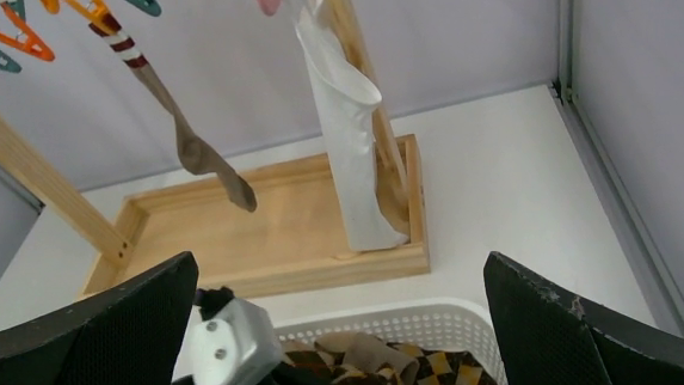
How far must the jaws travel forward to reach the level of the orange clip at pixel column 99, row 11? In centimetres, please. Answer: 36.0
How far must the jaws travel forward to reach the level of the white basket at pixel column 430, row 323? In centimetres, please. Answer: 14.6
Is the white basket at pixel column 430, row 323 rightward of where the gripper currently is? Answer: Yes.
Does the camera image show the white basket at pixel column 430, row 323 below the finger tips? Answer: Yes.
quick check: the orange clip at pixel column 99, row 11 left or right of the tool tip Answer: left
